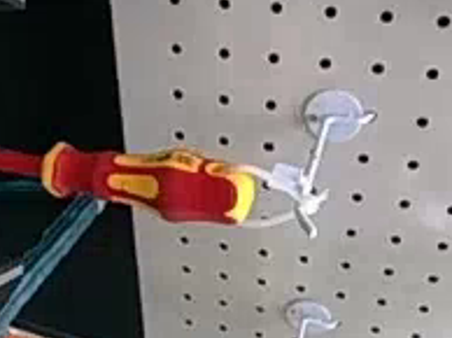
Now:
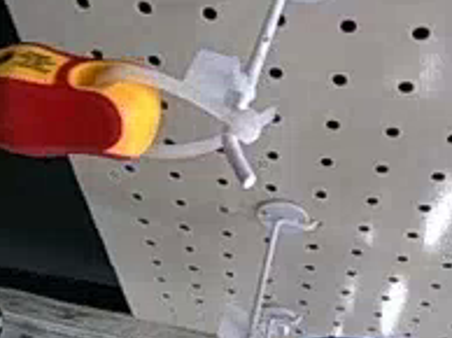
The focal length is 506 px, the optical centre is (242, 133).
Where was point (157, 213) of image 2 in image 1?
[201, 313]
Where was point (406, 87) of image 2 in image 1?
[405, 204]
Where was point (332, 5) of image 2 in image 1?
[353, 144]
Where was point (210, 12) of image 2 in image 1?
[269, 146]
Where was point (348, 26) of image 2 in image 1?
[363, 159]
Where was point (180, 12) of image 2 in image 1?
[248, 145]
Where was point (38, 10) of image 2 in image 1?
[146, 139]
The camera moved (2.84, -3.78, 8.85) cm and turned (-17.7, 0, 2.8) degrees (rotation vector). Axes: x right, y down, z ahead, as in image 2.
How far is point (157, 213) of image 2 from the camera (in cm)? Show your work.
In image 1: (201, 313)
Lens distortion: small
Without the rotation = (201, 313) rotated by (17.7, 0, -2.8) degrees = (208, 151)
Disparity in y = 151 - 213 = -62 px
Pixels from centre = 151 - 133 = 18 px
Depth = (focal length · move down - pixels from centre · move ahead) / disparity = (506 · (-3.78) - 18 · 8.85) / (-62) = (-1912.68 - 159.3) / (-62) = -2071.98 / (-62) = 33.4 cm
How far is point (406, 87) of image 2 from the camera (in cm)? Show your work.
In image 1: (405, 204)
Lens distortion: small
Without the rotation = (405, 204) rotated by (17.7, 0, -2.8) degrees = (406, 38)
Disparity in y = 38 - 87 = -49 px
Pixels from centre = 38 - 133 = -95 px
Depth = (focal length · move down - pixels from centre · move ahead) / disparity = (506 · (-3.78) - (-95) · 8.85) / (-49) = (-1912.68 - (-840.75)) / (-49) = -1071.93 / (-49) = 21.9 cm
